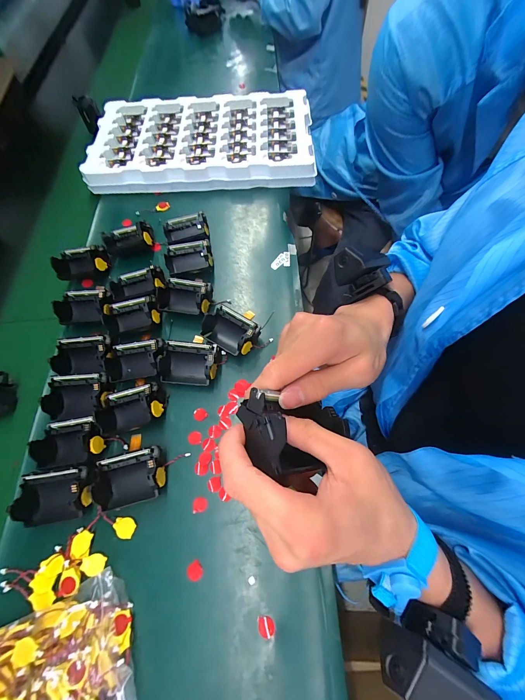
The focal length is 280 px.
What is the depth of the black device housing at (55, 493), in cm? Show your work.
Edges: (8, 510), (91, 497)
Physical span ≈ 9.5 cm
Span in the image = sqrt((91 - 8)^2 + (510 - 497)^2) = 84 px
Distance from the camera = focal length * physical span / span in the image = 280 * 9.5 / 84 = 31.7 cm
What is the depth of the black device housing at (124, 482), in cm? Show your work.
Edges: (91, 489), (166, 468)
Physical span ≈ 8.8 cm
Span in the image = sqrt((166 - 91)^2 + (489 - 468)^2) = 78 px
Distance from the camera = focal length * physical span / span in the image = 280 * 8.8 / 78 = 31.6 cm
